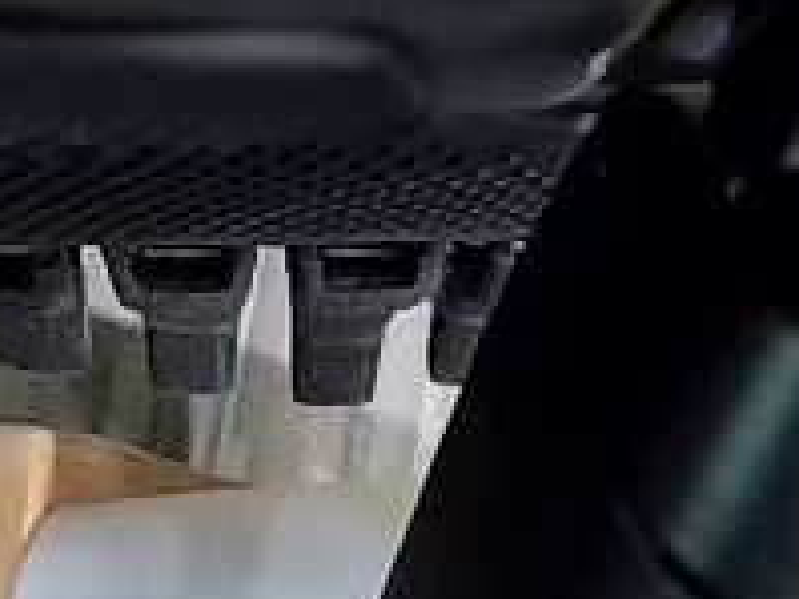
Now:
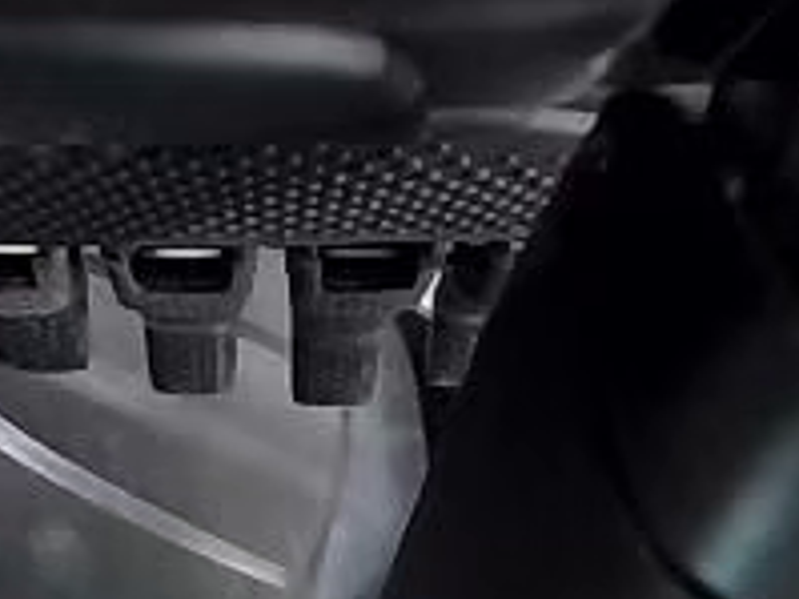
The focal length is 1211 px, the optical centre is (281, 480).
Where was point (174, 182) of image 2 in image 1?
on the gripper
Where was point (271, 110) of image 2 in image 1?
on the gripper
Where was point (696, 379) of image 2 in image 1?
on the gripper
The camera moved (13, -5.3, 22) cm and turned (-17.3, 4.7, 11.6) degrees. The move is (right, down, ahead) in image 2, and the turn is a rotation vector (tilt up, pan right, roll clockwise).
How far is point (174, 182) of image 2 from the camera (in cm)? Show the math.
Match in image 1: it moves with the camera, so can't triangulate
Estimated depth ≈ 8.9 cm
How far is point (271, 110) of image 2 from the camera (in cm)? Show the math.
Match in image 1: it moves with the camera, so can't triangulate
Estimated depth ≈ 6.8 cm
